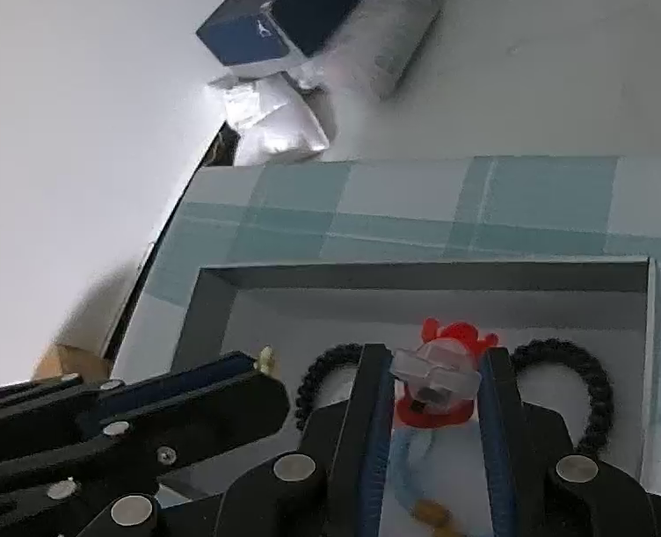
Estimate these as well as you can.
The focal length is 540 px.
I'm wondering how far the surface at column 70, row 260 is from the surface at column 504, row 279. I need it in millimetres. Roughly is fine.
985 millimeters
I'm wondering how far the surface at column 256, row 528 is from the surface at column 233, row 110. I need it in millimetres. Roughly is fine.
1060 millimeters
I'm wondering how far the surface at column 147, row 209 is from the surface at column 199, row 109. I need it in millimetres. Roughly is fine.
235 millimeters
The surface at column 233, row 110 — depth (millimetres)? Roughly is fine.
1052 millimeters
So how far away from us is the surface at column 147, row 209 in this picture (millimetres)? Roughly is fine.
1062 millimeters
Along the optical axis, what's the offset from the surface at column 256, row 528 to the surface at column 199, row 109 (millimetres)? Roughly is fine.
1018 millimeters
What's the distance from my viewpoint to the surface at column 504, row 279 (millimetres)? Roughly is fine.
161 millimeters
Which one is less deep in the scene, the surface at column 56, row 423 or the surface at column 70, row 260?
The surface at column 56, row 423
